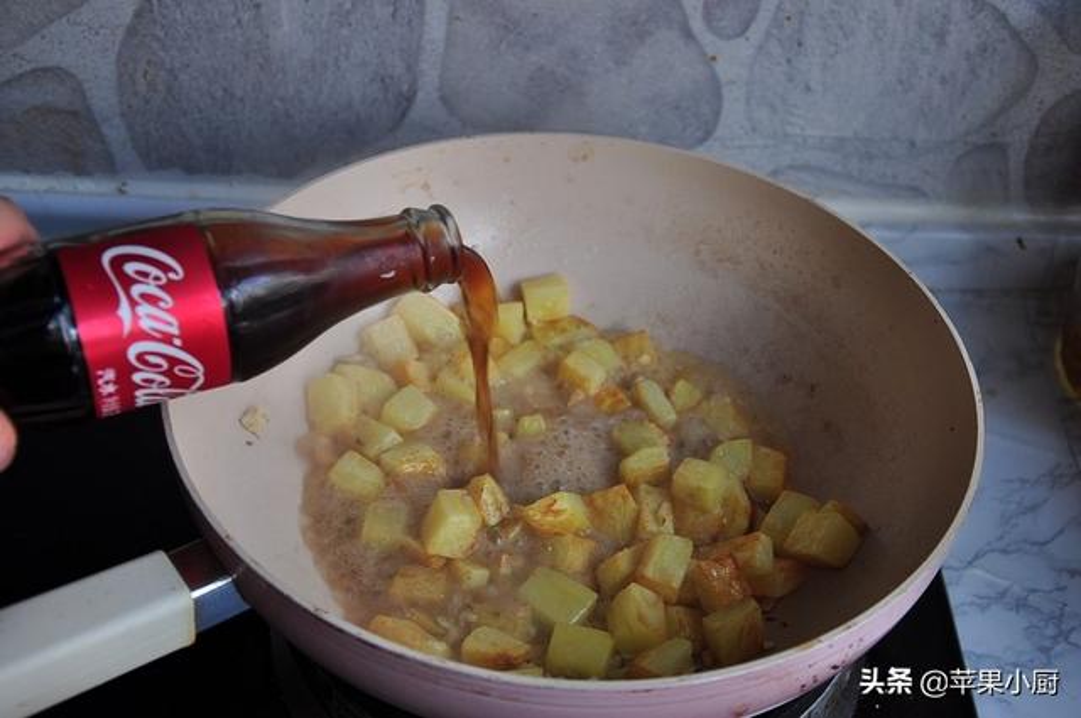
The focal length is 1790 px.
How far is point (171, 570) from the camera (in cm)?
56.0
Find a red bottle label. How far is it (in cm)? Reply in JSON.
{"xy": [147, 316], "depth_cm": 54.5}
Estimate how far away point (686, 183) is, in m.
0.71
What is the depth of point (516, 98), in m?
0.75
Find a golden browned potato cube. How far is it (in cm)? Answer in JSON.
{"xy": [409, 636], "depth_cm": 59.4}
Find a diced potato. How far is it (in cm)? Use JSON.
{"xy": [556, 597], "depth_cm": 62.1}
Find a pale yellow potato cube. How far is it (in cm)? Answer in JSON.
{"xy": [451, 524], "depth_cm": 63.4}
